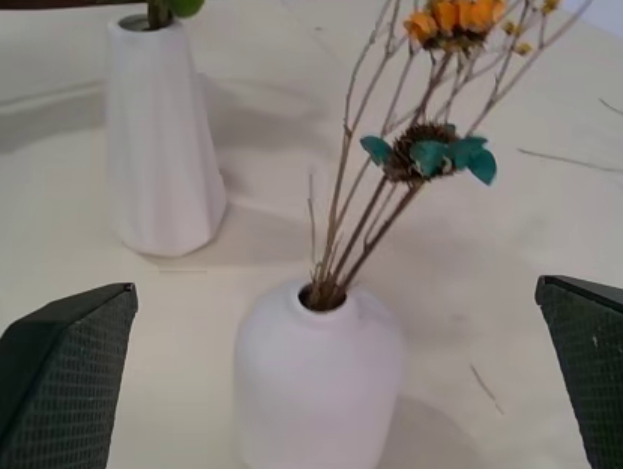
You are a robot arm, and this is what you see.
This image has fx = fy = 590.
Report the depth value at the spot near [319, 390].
~23.2 centimeters
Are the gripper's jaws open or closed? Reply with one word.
Open
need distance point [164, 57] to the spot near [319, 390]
~20.0 centimeters
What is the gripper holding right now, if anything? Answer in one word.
Nothing
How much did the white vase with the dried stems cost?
The photo can't tell us what the vase cost.
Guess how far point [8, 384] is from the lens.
~6.5 centimeters
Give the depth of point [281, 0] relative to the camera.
~83.4 centimeters
